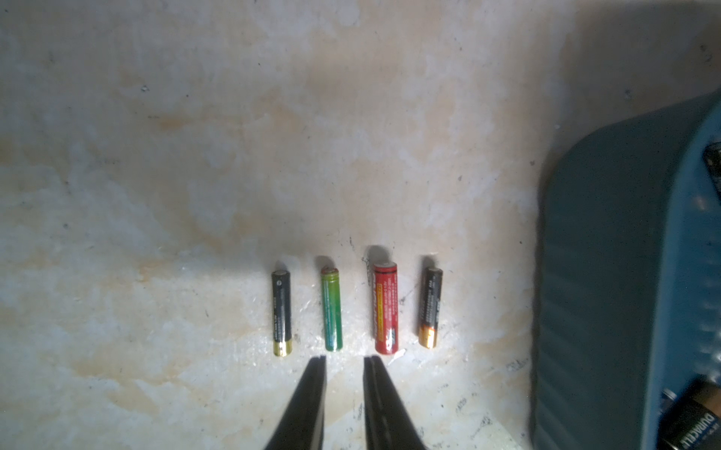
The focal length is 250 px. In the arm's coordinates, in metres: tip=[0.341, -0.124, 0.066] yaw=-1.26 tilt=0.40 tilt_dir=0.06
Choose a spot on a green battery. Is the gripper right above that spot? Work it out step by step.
Green battery: pixel (329, 274)
Spot straight below the gripper: (343, 315)
Error right in the picture ≈ -0.007 m
Error up in the picture ≈ 0.023 m
Picture right, in the arm's axes = (cos(yaw), sin(yaw)) = (cos(-1.26), sin(-1.26)) = (0.306, -0.952)
Picture up, in the arm's axes = (-sin(yaw), cos(yaw)) = (0.952, 0.306)
Move = error right × picture right + error up × picture up = -0.007 × (0.306, -0.952) + 0.023 × (0.952, 0.306) = (0.020, 0.014) m
New position = tip + move = (0.341, -0.124) + (0.020, 0.014) = (0.361, -0.110) m
Length of the move = √(0.020² + 0.014²) = 0.024 m
Lined up (within 0.02 m)? 0.024 ≥ 0.02, so no
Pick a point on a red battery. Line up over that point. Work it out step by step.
Red battery: pixel (386, 269)
Spot straight below the gripper: (343, 315)
Error right in the picture ≈ 0.023 m
Error up in the picture ≈ 0.025 m
Picture right, in the arm's axes = (cos(yaw), sin(yaw)) = (cos(-1.26), sin(-1.26)) = (0.306, -0.952)
Picture up, in the arm's axes = (-sin(yaw), cos(yaw)) = (0.952, 0.306)
Move = error right × picture right + error up × picture up = 0.023 × (0.306, -0.952) + 0.025 × (0.952, 0.306) = (0.031, -0.014) m
New position = tip + move = (0.341, -0.124) + (0.031, -0.014) = (0.372, -0.138) m
Length of the move = √(0.031² + (-0.014)²) = 0.034 m
Lined up already (within 0.02 m)? 0.034 ≥ 0.02, so no
